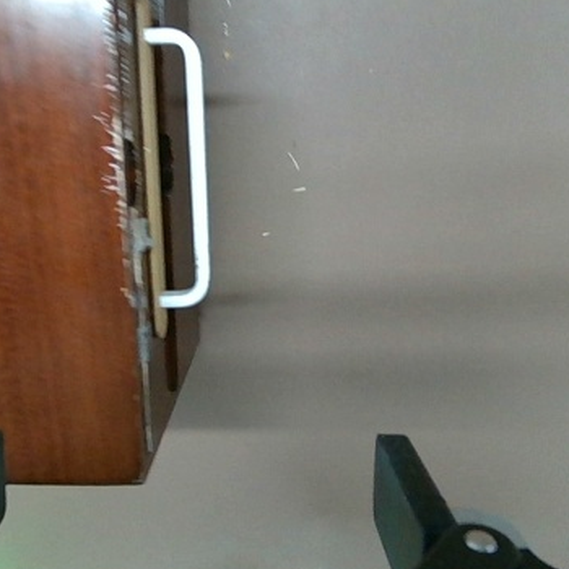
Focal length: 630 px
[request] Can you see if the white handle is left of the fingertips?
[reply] Yep
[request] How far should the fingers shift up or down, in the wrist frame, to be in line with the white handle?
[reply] Up: 14.4 cm
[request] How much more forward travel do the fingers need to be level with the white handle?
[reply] 21.0 cm
